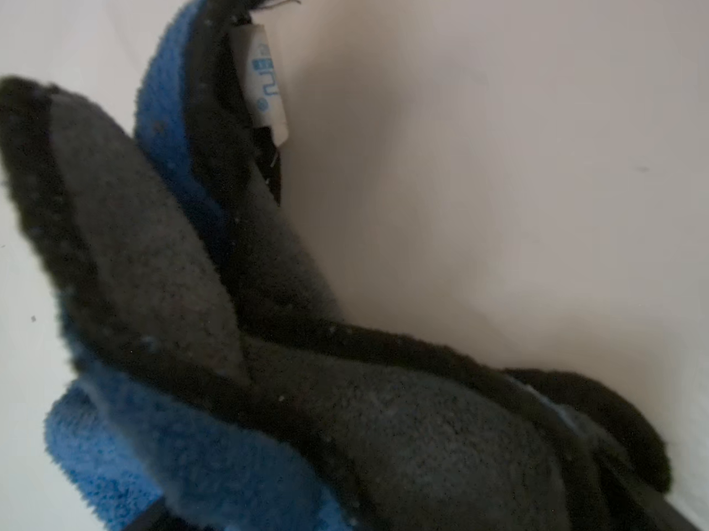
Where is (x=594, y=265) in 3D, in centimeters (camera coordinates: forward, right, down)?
(9.3, 6.6, 0.0)

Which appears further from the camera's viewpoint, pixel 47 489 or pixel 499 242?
pixel 47 489

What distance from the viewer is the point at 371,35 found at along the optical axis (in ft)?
0.405

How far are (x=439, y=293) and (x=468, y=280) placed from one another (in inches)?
0.41

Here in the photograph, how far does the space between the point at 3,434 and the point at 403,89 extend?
31.3cm

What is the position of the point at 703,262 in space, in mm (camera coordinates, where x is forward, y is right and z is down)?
(81, 87, -1)

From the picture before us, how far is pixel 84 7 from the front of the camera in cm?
20.5

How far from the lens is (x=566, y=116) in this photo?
3.74 inches

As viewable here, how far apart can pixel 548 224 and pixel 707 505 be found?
78 millimetres

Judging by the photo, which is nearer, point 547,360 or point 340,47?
point 547,360

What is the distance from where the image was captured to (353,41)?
127 millimetres

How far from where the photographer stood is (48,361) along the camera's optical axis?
0.235 meters

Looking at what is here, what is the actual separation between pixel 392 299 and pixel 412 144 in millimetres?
48

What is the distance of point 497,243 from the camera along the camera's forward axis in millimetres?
106

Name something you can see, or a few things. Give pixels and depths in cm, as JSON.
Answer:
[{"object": "rag", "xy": [223, 477], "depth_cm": 6.1}]

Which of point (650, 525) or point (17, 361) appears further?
point (17, 361)

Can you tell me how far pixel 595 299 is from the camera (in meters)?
0.093

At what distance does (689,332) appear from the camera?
0.272ft
